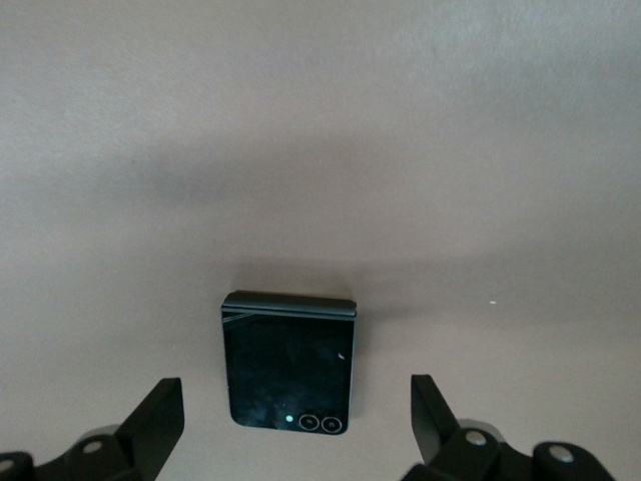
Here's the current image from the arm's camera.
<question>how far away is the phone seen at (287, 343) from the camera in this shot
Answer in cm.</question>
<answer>20.4</answer>
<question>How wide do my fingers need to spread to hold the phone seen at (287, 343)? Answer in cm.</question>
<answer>6.8</answer>
